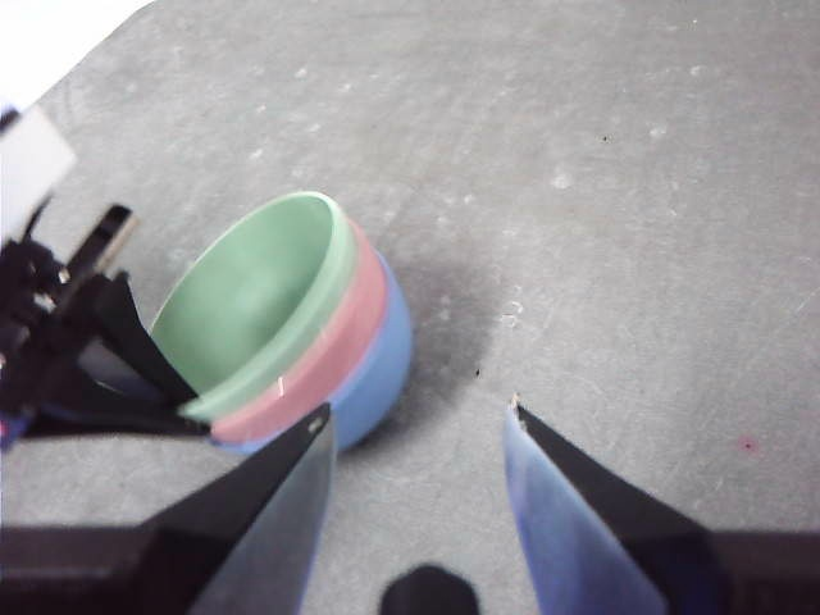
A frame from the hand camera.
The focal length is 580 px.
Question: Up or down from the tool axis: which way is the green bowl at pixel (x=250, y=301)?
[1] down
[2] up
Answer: [1]

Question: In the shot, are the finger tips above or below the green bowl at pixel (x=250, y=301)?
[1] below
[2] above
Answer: [1]

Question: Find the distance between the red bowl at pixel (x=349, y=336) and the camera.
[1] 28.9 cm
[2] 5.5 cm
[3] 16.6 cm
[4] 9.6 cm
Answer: [1]

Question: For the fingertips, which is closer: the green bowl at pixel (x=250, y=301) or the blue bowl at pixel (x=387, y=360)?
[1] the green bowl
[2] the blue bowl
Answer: [2]

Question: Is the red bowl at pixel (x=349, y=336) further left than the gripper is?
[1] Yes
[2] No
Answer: [1]

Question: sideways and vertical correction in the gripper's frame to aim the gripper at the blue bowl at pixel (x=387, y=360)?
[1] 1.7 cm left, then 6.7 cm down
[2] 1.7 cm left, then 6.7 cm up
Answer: [1]

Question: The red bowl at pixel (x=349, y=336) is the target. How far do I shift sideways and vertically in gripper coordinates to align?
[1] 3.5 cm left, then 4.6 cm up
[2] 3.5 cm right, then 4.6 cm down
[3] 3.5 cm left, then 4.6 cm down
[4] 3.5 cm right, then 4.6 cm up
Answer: [3]

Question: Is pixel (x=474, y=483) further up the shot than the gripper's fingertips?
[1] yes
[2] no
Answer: [2]

